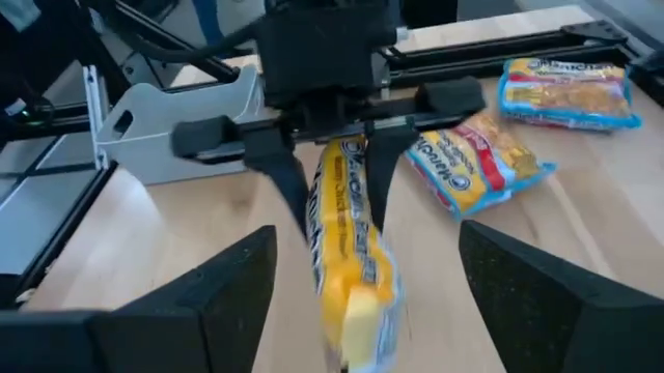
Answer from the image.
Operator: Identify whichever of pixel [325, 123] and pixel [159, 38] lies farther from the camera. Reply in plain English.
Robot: Looks like pixel [159, 38].
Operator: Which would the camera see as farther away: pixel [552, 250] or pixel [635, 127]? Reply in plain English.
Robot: Looks like pixel [635, 127].
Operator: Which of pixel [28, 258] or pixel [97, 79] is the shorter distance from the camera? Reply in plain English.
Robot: Pixel [28, 258] sits closer.
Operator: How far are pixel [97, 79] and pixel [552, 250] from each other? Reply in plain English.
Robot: ~61.0 centimeters
